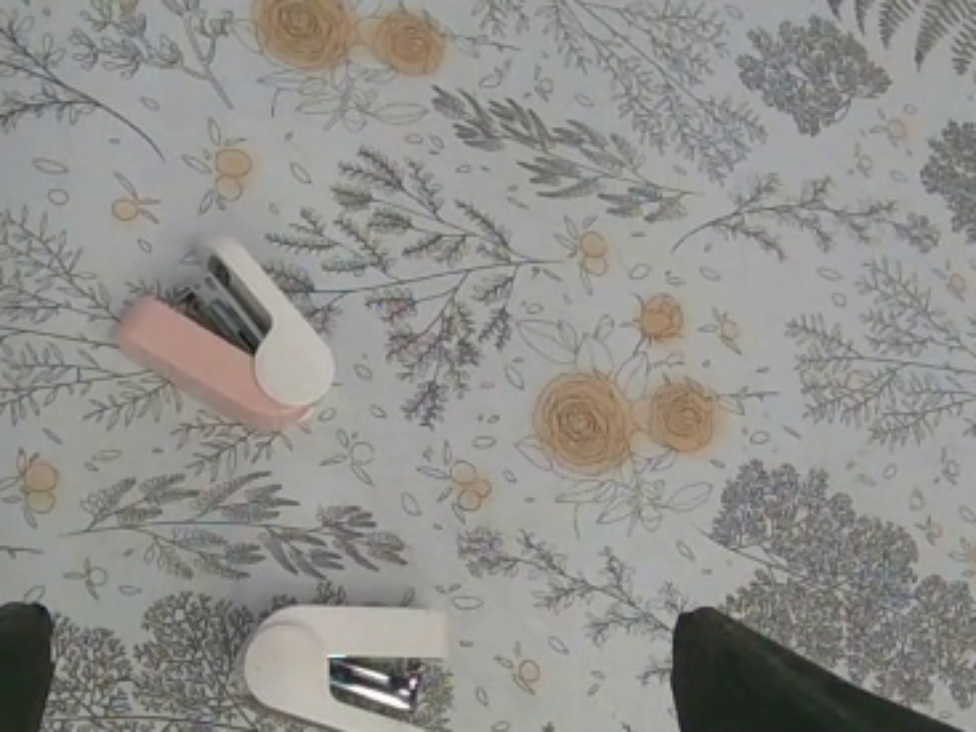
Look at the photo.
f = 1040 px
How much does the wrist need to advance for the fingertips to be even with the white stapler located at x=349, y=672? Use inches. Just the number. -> 3.2
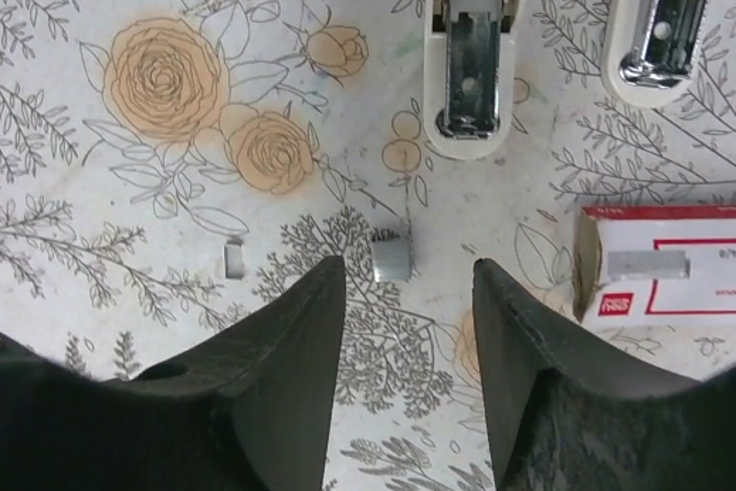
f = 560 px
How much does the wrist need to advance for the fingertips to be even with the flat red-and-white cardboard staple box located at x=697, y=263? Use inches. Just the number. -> 0.5
